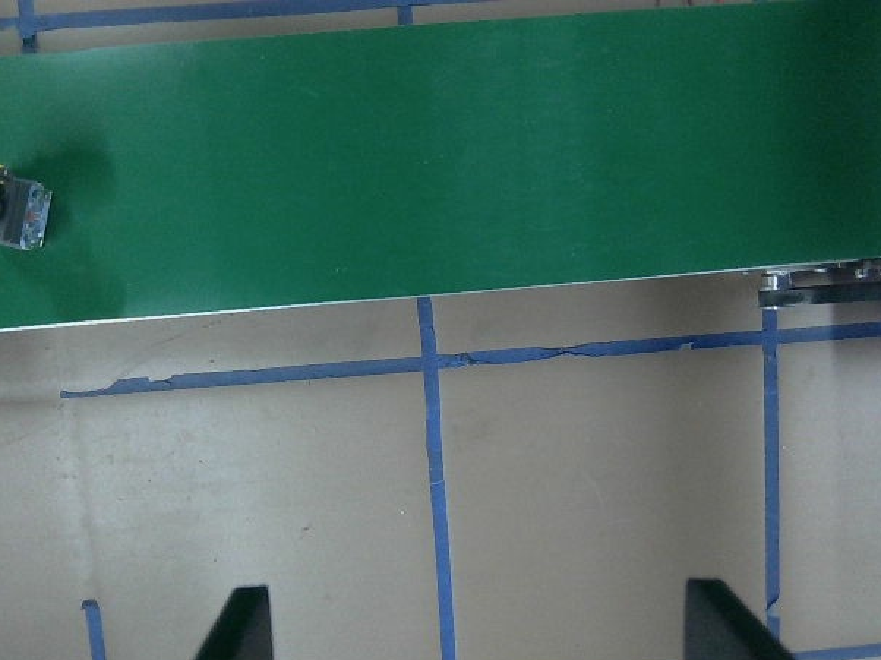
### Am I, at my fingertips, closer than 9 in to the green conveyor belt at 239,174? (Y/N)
N.

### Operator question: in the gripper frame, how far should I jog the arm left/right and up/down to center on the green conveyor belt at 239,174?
Left: 4.6 in, then up: 5.2 in.

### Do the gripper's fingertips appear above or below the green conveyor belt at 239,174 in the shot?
Below.

